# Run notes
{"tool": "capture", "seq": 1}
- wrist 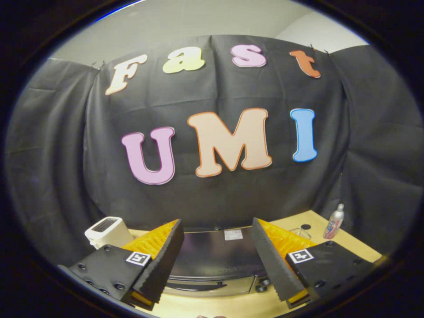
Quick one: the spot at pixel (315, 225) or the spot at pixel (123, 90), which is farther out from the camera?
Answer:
the spot at pixel (123, 90)
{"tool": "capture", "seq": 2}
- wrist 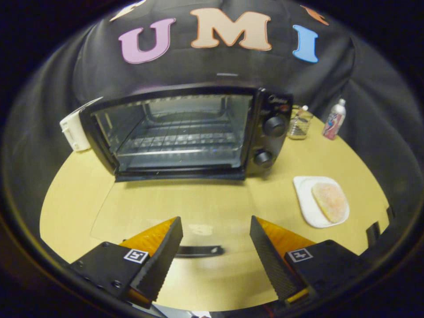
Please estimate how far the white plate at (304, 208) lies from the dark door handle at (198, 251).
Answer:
21.3 centimeters
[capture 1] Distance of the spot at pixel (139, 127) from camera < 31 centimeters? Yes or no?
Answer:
no
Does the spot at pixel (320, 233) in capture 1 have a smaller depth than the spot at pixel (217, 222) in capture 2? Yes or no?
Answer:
no
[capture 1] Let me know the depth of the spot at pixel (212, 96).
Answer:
60.9 centimeters
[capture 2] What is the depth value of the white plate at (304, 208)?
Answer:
22.4 centimeters
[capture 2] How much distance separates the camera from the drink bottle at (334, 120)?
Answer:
37.5 centimeters
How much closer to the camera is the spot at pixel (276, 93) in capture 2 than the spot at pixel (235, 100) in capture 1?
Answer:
44.6 centimeters
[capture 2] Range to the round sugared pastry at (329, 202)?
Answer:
21.6 centimeters
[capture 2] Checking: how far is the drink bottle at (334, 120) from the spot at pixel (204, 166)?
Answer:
51.1 centimeters
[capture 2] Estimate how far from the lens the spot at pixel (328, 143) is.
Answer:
42.6 centimeters
